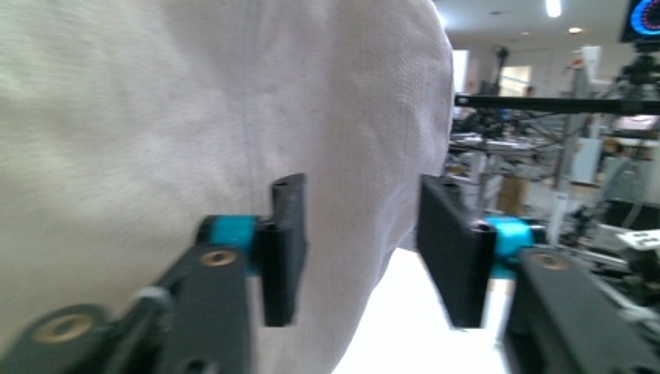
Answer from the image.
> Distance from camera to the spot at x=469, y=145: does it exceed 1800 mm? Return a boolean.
true
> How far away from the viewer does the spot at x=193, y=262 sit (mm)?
69 mm, roughly.
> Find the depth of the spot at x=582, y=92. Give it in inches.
The depth is 77.8 in.
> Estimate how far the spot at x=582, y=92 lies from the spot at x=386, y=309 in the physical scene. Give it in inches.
Approximately 84.8 in.
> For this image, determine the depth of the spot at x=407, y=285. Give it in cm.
59.5 cm from the camera.
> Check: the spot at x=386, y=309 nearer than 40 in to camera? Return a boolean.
true
